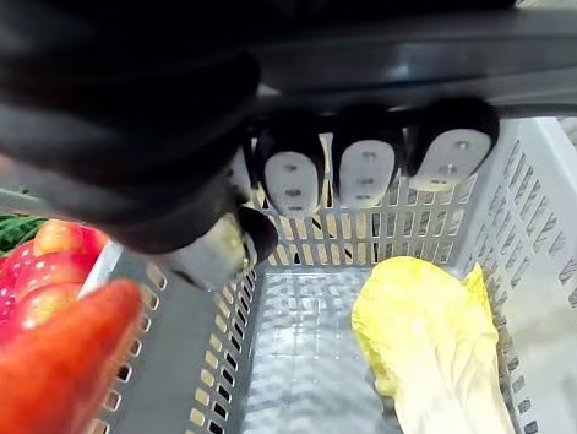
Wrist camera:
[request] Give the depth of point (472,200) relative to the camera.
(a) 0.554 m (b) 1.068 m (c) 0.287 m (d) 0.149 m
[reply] (c)
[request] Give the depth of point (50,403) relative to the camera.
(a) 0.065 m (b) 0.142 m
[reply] (a)
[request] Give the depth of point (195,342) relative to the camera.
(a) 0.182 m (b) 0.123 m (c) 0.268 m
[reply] (c)
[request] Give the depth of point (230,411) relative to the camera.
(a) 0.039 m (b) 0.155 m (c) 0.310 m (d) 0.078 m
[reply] (c)
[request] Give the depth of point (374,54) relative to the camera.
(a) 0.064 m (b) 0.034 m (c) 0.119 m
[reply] (a)
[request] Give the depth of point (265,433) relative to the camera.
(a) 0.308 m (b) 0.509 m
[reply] (a)
